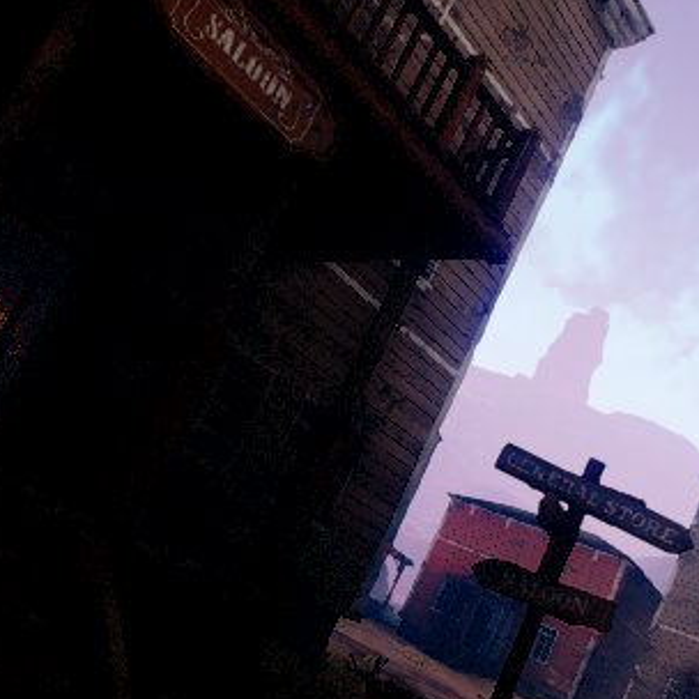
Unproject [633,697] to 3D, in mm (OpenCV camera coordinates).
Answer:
(10361, 13103, 28529)

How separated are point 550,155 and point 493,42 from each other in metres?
2.22

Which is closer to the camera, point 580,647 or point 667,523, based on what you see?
point 667,523

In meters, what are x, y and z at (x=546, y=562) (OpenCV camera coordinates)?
(1.61, 1.82, 6.43)

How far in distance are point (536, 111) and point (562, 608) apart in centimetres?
867

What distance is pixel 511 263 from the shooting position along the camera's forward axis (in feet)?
41.5

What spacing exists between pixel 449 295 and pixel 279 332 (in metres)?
3.30

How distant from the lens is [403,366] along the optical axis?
1121 centimetres

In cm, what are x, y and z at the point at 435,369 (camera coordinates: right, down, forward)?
(124, 34, 1168)

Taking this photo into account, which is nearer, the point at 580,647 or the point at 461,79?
the point at 461,79

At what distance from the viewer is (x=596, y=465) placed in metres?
7.07

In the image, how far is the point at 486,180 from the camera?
280 inches

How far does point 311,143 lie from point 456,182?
1.61 metres

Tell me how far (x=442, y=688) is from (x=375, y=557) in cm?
917

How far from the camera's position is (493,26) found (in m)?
11.8

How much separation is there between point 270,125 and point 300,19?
2.51 ft

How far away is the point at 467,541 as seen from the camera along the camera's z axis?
114ft

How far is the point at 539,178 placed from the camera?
1294 centimetres

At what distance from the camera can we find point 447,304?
11.7 m

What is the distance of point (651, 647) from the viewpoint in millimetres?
29138
